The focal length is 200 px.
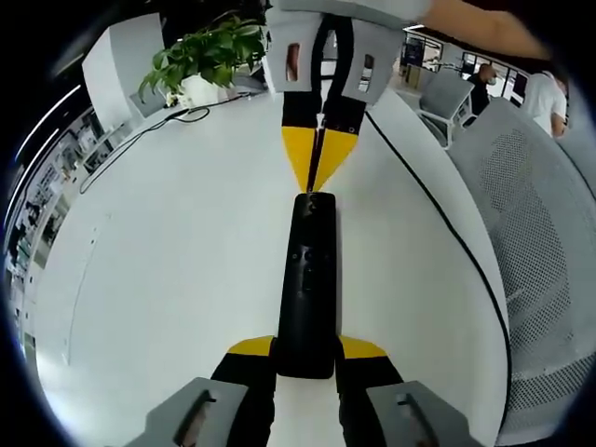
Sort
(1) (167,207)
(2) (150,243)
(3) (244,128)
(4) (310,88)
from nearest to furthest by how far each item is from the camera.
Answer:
(4) (310,88), (2) (150,243), (1) (167,207), (3) (244,128)

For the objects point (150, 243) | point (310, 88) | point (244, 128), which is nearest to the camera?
point (310, 88)

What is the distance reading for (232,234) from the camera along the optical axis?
0.576ft

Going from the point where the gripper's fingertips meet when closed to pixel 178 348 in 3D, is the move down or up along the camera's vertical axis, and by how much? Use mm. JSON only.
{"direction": "down", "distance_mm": 40}

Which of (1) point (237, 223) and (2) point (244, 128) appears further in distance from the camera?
(2) point (244, 128)

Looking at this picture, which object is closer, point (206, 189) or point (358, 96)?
point (358, 96)

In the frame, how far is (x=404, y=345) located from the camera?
0.379ft

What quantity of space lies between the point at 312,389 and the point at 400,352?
0.220ft

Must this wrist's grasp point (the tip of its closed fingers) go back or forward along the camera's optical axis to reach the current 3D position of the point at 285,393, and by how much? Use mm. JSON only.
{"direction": "back", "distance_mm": 21}

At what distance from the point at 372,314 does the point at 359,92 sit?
0.479 feet

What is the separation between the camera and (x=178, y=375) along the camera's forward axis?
0.10 meters

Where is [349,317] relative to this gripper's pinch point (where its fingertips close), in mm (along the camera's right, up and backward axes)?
(32, -5, -7)

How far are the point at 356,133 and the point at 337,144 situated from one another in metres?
0.01

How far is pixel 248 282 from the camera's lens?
0.15 m

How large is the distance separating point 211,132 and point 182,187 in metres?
0.17

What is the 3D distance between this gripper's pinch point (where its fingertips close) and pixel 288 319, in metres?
0.01

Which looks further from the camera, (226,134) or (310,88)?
(226,134)

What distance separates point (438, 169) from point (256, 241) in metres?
0.25

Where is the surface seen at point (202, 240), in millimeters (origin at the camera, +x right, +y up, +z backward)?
(-105, -1, -174)

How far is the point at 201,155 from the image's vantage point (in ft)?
0.88

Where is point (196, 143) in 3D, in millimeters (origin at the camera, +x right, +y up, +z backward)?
(-214, 181, -296)

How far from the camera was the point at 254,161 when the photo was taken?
0.778 feet

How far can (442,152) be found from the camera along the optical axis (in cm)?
24.6

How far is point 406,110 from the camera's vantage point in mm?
348

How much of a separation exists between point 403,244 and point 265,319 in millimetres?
130

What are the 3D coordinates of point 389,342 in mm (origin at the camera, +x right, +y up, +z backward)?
(57, -73, -118)

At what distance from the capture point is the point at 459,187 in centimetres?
19.9
